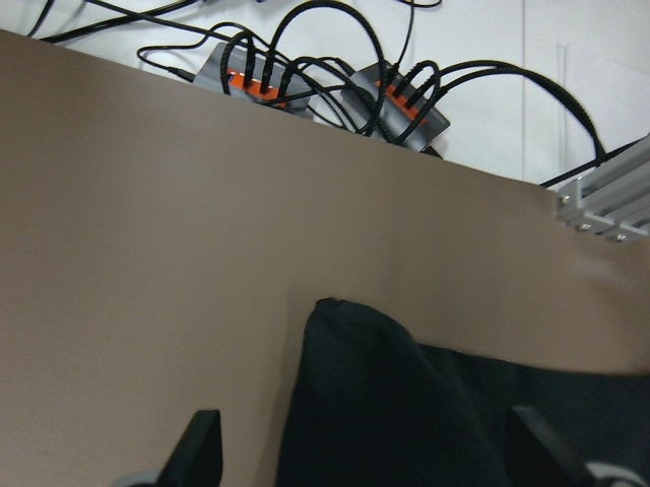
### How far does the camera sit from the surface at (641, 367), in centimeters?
Maybe 35.2cm.

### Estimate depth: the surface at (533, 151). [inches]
19.9in, roughly.

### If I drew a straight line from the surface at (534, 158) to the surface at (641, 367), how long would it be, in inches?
The distance is about 9.4in.

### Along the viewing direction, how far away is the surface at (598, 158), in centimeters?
I'd estimate 40.6cm.

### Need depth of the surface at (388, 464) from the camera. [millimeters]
Its depth is about 272mm.

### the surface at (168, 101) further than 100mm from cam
yes

